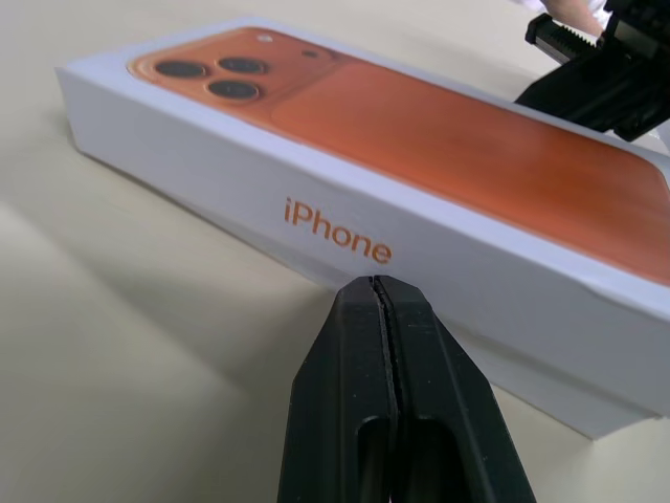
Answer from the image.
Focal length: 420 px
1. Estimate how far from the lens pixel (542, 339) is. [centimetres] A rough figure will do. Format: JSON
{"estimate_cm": 9}
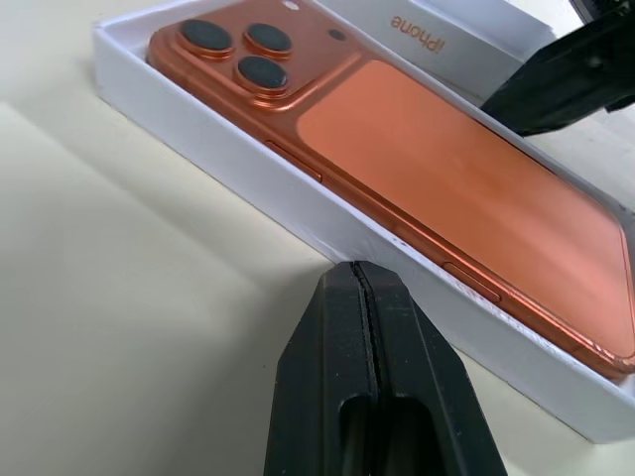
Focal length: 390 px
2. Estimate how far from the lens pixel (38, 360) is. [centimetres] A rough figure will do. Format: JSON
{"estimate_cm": 7}
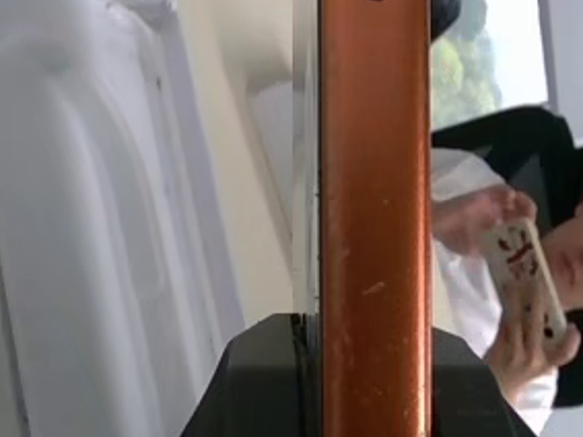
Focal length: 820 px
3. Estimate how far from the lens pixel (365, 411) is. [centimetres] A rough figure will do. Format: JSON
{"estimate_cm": 6}
